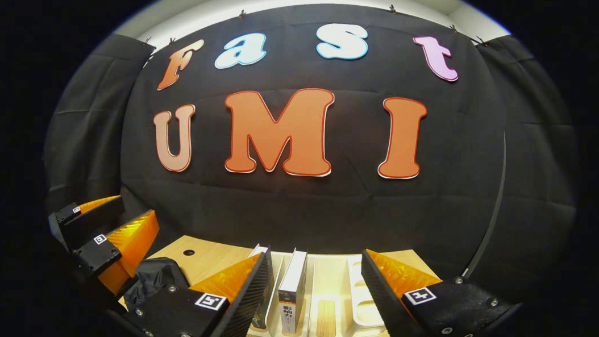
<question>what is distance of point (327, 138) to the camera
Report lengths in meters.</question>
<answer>0.558 meters</answer>
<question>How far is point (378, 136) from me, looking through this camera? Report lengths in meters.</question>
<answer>0.537 meters</answer>
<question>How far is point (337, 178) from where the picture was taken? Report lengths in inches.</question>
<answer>23.0 inches</answer>
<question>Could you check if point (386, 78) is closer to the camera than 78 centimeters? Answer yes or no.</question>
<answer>Yes</answer>
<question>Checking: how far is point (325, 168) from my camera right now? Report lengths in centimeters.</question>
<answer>57.7 centimeters</answer>
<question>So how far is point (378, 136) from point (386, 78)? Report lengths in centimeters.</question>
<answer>25.0 centimeters</answer>
